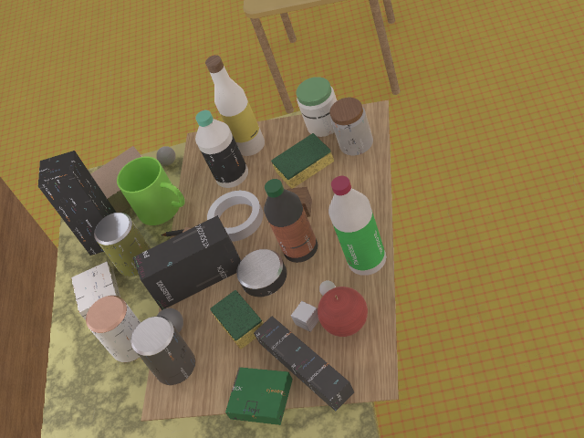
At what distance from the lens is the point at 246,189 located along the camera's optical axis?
1.73 m

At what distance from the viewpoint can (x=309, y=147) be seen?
5.594 ft

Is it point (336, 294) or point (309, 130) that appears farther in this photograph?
point (309, 130)

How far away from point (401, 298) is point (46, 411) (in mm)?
1245

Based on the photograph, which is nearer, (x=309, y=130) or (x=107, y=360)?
(x=107, y=360)

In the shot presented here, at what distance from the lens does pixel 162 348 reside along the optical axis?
141.2 centimetres

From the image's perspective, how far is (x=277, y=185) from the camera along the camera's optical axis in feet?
4.81

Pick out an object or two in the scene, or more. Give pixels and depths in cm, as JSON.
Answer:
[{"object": "box", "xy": [188, 263], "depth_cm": 154.1}, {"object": "bottle", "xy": [289, 223], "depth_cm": 149.8}]

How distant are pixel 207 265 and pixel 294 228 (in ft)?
0.57

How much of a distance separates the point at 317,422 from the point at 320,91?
0.64 metres

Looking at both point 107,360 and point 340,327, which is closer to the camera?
point 340,327

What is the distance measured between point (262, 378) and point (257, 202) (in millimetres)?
377

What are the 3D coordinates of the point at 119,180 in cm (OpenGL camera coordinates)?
(-33.1, 7.4, -169.6)

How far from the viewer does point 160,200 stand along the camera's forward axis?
169.2cm

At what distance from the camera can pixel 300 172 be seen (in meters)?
1.68

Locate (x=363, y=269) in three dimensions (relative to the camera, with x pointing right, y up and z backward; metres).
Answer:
(0.122, -0.087, -1.514)

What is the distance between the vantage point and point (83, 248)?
1752 mm

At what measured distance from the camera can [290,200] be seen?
1.49m
